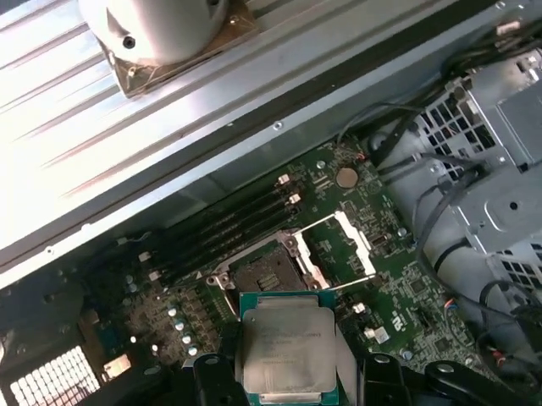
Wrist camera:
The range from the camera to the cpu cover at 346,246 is 320 millimetres.
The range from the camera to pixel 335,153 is 327 millimetres.
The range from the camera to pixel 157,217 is 283 millimetres.
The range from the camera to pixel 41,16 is 373 millimetres.
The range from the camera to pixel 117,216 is 177 millimetres.
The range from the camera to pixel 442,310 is 315 millimetres.
